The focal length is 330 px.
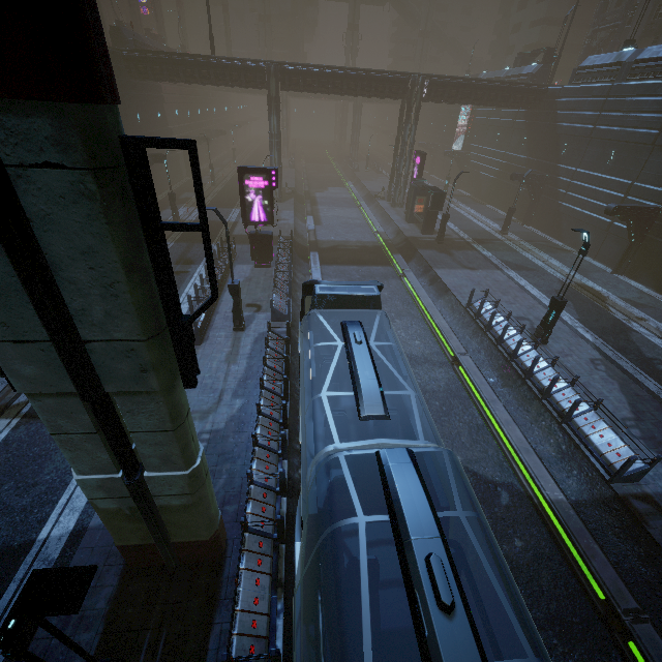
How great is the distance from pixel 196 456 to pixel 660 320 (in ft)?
84.3

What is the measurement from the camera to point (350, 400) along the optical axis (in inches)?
355

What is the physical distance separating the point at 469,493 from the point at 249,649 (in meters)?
7.70

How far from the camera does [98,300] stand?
3.90 metres

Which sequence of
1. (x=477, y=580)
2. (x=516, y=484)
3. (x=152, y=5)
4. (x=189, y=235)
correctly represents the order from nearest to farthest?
(x=477, y=580) → (x=516, y=484) → (x=189, y=235) → (x=152, y=5)

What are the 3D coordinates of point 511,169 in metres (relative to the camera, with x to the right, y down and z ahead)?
(20.55, -18.43, 37.69)

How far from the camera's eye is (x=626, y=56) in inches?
997

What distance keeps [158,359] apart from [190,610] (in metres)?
6.32

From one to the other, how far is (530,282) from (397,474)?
22.7 metres

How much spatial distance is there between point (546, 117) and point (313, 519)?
41814 millimetres

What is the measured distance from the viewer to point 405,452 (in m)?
5.01

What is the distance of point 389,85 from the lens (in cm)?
3106

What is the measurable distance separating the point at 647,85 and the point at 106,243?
116ft

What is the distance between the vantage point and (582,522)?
9648 mm

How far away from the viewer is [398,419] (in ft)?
24.7

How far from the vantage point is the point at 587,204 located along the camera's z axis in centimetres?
2789

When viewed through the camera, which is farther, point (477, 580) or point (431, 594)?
point (477, 580)

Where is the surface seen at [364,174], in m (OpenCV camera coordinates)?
(5.65, -26.32, 55.59)

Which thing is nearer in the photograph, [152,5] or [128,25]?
[128,25]

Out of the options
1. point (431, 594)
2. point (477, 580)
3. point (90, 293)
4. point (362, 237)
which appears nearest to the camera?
point (431, 594)

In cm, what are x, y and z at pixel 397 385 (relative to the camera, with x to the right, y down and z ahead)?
(175, 142, 868)

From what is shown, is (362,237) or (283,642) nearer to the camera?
(283,642)

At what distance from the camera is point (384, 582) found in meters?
5.23
